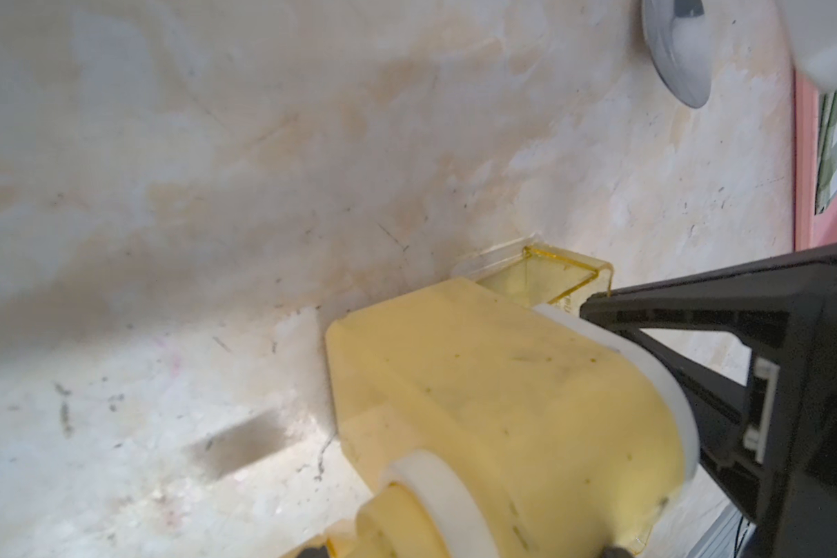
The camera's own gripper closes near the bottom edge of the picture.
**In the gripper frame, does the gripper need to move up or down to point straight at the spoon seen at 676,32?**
up

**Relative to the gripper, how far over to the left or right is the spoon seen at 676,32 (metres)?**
0.091 metres to the right

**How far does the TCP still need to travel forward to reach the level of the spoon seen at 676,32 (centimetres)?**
13.9 centimetres

